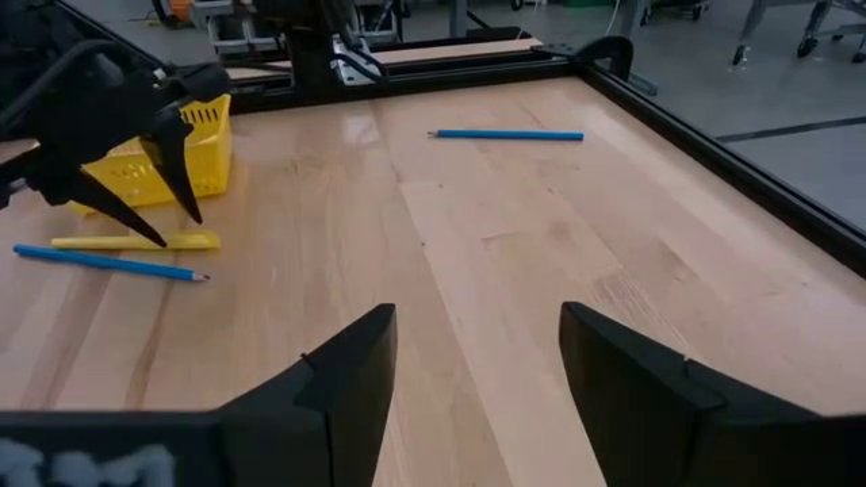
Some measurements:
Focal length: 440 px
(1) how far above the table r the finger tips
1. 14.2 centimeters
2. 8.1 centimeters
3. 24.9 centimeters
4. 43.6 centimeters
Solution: 1
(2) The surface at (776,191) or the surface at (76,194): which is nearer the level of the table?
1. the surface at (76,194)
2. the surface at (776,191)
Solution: 2
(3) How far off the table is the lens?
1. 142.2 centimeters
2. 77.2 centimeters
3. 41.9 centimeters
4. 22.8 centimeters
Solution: 4
